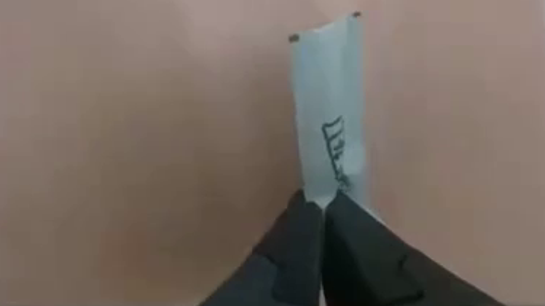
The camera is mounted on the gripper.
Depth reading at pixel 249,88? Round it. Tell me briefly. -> The z-distance from the camera to pixel 249,88 is 11 cm.
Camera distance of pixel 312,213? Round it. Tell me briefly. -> The camera depth at pixel 312,213 is 9 cm.
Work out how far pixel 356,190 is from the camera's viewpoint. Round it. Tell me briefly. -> The depth of pixel 356,190 is 10 cm.
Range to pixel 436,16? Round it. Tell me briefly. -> In camera coordinates, pixel 436,16 has a depth of 12 cm.
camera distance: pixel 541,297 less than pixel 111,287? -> no
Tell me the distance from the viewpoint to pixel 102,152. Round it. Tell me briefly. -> The camera depth at pixel 102,152 is 10 cm.
